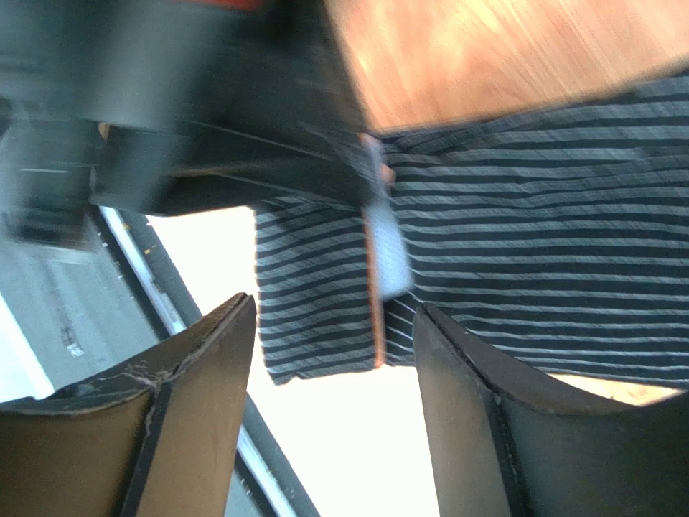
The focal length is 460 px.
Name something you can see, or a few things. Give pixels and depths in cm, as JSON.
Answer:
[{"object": "striped fabric", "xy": [580, 247], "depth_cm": 15.4}]

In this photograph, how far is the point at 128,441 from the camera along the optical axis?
6.3 cm

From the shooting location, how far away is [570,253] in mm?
155

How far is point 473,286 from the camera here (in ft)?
0.56

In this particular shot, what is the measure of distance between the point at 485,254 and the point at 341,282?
52 mm

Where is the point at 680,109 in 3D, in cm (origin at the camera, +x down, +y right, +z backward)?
(-4.3, 9.7, -13.5)

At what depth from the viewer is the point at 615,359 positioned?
15.6 cm

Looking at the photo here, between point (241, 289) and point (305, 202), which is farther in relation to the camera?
point (241, 289)

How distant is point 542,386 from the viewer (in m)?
0.08

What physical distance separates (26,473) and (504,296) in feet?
0.49

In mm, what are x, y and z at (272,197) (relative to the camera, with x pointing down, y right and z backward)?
(-19, -23, -145)

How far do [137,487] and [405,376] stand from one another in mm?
141

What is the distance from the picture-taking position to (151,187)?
111 mm

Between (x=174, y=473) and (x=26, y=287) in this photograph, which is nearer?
(x=174, y=473)

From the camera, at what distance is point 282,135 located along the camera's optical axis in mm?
119

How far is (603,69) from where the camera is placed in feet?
0.46

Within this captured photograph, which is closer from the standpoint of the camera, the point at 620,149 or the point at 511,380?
the point at 511,380

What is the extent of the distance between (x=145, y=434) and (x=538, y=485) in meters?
0.06
